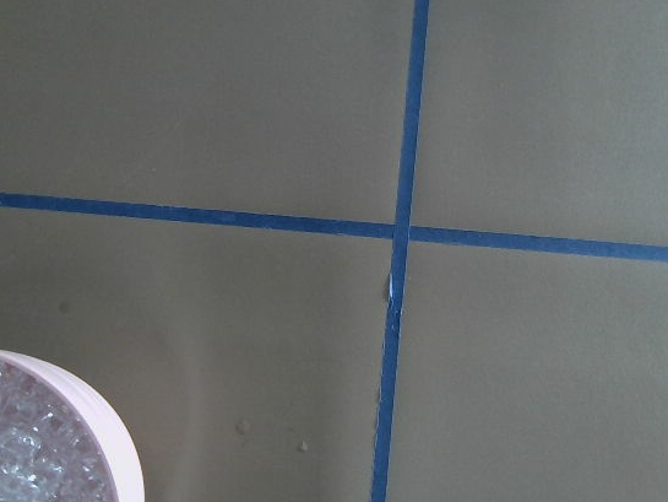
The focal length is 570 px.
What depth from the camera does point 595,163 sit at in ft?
1.229

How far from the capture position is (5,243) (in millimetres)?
415

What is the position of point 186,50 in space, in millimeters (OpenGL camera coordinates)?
(-105, 143, -410)

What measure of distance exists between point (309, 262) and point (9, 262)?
0.711 ft

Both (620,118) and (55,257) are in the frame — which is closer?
(620,118)

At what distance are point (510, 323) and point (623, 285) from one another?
78 mm

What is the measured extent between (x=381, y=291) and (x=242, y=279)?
97 millimetres

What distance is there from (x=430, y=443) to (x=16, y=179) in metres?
0.347

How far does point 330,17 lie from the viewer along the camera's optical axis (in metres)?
0.400

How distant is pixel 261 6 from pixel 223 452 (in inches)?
12.28

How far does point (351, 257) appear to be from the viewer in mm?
388

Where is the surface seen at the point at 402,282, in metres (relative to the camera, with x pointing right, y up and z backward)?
(0.047, -0.022, -0.383)

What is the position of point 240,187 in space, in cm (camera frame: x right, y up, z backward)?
(-6.5, 4.5, -39.9)

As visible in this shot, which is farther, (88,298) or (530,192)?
(88,298)

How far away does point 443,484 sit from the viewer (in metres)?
0.371

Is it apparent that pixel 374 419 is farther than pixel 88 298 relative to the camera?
No

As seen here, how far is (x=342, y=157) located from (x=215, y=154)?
0.090m

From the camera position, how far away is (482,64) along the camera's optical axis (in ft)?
1.270

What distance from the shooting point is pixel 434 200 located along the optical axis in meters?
0.384

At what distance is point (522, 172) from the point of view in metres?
0.379

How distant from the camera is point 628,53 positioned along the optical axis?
1.237ft
